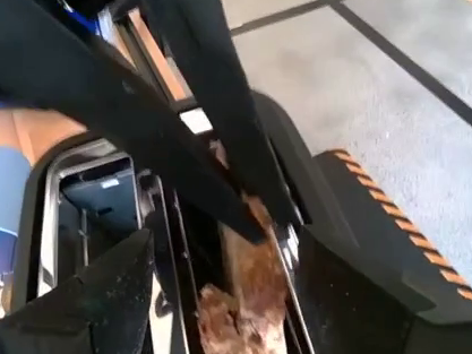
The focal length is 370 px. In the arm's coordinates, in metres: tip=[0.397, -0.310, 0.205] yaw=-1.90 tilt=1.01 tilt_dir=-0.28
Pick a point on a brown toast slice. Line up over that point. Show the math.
Brown toast slice: at (240, 296)
Spot straight below the gripper: (219, 249)
Offset right in the image ≈ 0.006 m
Offset up in the image ≈ -0.011 m
Image right, in the arm's axes = (cos(yaw), sin(yaw)) = (cos(-1.90), sin(-1.90)) = (-0.323, -0.946)
Image up, in the arm's axes = (-sin(yaw), cos(yaw)) = (0.946, -0.323)
Move = offset right × image right + offset up × image up = 0.006 × (-0.323, -0.946) + (-0.011) × (0.946, -0.323) = (-0.012, -0.002) m
Goal = tip + move = (0.397, -0.310) + (-0.012, -0.002) = (0.385, -0.312) m
Distance to move = √((-0.012)² + (-0.002)²) = 0.012 m
Lined up before moving (within 0.02 m)? 0.012 < 0.02, so yes
